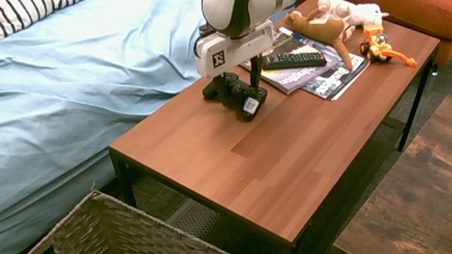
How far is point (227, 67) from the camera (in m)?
0.997
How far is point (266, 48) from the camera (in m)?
1.057
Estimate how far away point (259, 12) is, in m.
0.820
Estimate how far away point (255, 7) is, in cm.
80.5
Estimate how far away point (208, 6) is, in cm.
80.1
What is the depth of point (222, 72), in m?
0.994
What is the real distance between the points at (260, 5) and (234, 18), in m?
0.059
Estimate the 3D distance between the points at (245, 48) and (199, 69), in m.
0.112
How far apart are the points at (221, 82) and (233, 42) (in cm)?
9.4
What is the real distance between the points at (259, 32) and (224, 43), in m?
0.099
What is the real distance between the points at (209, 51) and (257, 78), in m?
0.173
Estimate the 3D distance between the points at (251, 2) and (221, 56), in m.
0.209
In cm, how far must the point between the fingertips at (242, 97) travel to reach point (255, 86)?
4.2
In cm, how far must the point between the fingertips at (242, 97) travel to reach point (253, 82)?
4.4
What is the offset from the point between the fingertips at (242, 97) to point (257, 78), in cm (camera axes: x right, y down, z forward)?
3.5, -4.2, -1.2
